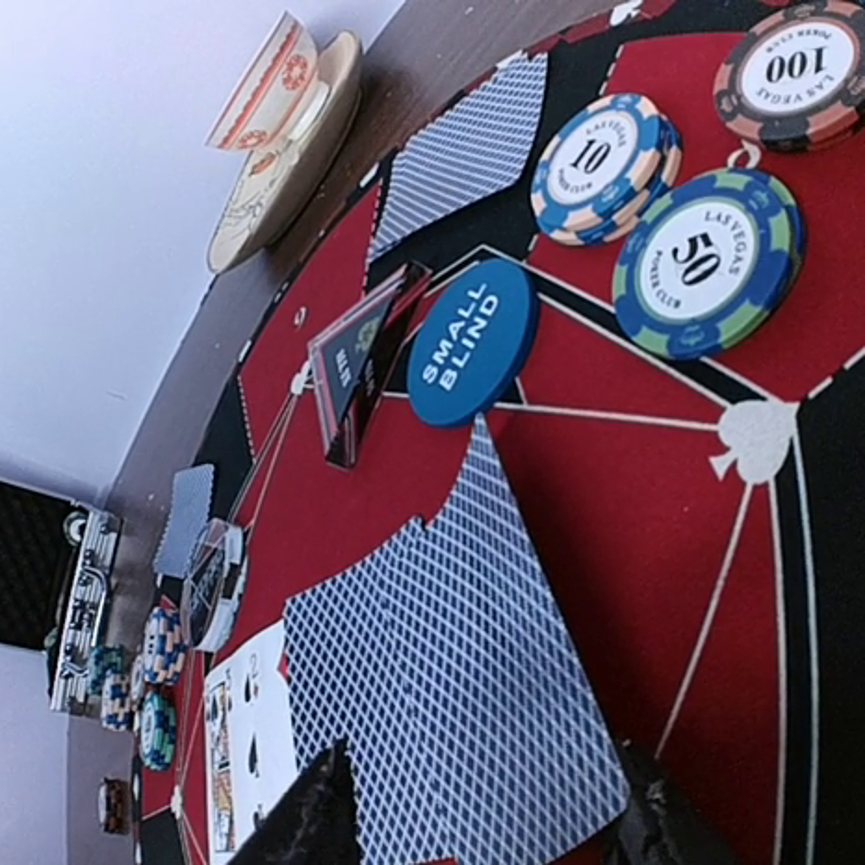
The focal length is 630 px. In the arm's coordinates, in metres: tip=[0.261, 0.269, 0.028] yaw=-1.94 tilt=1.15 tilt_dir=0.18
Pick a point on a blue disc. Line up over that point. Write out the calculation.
Blue disc: at (472, 348)
Going straight down, the gripper lands at: (554, 770)
Error right in the picture ≈ -0.019 m
Error up in the picture ≈ 0.101 m
Picture right, in the arm's axes = (cos(yaw), sin(yaw)) = (cos(-1.94), sin(-1.94)) = (-0.361, -0.933)
Picture up, in the arm's axes = (-sin(yaw), cos(yaw)) = (0.933, -0.361)
Move = error right × picture right + error up × picture up = -0.019 × (-0.361, -0.933) + 0.101 × (0.933, -0.361) = (0.101, -0.019) m
New position = tip + move = (0.261, 0.269) + (0.101, -0.019) = (0.362, 0.250) m
Distance to move = √(0.101² + (-0.019)²) = 0.103 m
Already lined up (within 0.02 m)? 0.103 ≥ 0.02, so no
